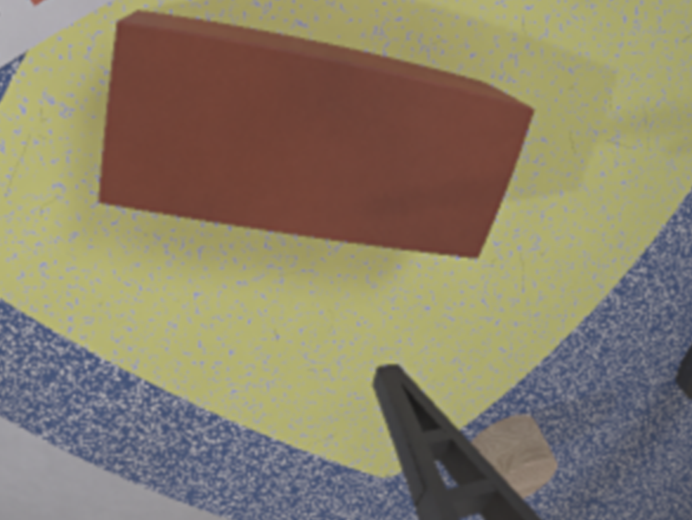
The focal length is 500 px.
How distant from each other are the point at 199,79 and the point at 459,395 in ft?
0.780

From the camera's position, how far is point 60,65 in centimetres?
14.6

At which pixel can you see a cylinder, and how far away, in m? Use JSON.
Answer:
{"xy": [518, 452], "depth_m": 0.297}

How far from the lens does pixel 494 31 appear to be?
178 millimetres

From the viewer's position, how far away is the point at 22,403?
23.5cm

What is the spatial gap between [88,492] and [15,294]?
1662 mm

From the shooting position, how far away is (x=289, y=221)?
6.17 inches

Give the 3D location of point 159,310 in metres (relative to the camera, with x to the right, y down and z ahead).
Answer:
(-0.082, 0.024, 0.213)

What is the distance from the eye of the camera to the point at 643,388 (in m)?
0.362

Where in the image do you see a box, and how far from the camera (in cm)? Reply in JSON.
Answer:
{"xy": [303, 138], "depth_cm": 14.3}

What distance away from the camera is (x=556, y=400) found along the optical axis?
32.7 centimetres

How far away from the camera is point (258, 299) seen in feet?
0.721

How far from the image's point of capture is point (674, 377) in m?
0.371

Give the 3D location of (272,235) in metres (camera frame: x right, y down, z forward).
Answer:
(-0.030, -0.010, 0.203)
